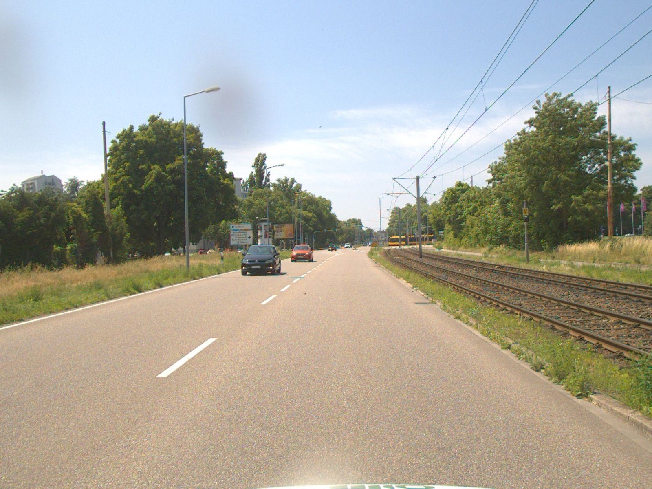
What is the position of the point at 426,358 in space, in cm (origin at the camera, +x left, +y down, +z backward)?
(-137, 148, -890)

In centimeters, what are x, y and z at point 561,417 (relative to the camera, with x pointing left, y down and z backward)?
(-211, 148, -584)

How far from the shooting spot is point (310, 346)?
983cm

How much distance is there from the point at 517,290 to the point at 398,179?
41.9 meters

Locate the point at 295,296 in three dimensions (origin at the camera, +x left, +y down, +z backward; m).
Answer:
(0.90, 1.46, -19.55)

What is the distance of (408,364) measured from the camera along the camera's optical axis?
8426mm

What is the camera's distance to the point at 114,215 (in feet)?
184

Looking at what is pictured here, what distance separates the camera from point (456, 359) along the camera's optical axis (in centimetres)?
884

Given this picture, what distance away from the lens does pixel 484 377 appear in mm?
7560

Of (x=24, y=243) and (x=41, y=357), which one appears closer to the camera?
(x=41, y=357)

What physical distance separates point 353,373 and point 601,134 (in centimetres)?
4838

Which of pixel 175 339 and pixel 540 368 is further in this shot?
pixel 175 339

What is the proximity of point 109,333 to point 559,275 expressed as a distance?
795 inches

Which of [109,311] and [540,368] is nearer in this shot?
[540,368]

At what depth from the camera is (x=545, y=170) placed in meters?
52.8

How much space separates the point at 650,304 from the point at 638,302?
0.64 metres

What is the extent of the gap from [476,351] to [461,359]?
76 cm

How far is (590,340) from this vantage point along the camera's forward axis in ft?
33.4

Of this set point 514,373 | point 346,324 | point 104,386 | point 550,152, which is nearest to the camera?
point 104,386

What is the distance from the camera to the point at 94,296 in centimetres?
1937

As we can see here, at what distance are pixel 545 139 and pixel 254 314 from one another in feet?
146

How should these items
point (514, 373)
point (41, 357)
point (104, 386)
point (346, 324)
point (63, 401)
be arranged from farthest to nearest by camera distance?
point (346, 324) → point (41, 357) → point (514, 373) → point (104, 386) → point (63, 401)

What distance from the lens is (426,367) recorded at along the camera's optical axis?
328 inches
